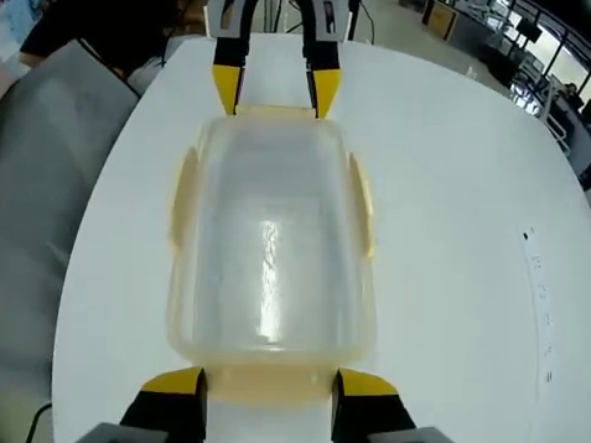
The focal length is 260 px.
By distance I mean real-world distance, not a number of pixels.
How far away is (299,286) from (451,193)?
24.3cm

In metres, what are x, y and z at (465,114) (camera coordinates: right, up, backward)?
(0.343, 0.221, -0.412)

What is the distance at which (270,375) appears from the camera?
10.6 cm

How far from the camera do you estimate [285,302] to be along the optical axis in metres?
0.17

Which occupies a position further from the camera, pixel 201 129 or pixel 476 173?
pixel 476 173

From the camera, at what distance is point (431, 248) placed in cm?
25.0

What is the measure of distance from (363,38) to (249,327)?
10.371ft

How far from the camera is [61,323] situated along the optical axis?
16.5 cm

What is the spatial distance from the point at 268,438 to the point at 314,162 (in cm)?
24.1

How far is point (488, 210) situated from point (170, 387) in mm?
392

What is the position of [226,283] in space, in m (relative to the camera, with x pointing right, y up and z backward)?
(-0.049, -0.044, -0.177)

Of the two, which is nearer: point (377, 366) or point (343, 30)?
point (343, 30)

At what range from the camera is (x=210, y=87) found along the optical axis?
0.35 meters

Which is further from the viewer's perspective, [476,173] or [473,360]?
[476,173]

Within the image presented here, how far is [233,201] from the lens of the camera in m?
0.21

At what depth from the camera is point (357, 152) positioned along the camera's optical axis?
302 mm

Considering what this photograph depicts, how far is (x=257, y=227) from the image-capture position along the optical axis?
20.2 cm

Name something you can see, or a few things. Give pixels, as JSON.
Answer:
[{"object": "person", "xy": [105, 14]}]
